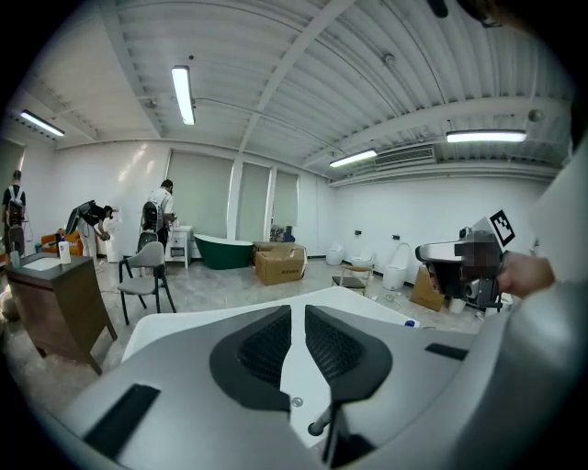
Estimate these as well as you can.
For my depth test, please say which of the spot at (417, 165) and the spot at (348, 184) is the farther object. the spot at (348, 184)
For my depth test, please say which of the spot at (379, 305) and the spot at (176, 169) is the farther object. the spot at (176, 169)
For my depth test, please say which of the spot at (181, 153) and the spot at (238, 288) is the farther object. the spot at (181, 153)
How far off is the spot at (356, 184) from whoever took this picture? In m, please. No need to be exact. 4.1 meters
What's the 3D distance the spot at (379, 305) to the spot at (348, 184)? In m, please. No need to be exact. 4.3 meters
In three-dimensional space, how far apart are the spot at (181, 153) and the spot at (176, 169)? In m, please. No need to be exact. 0.4 meters
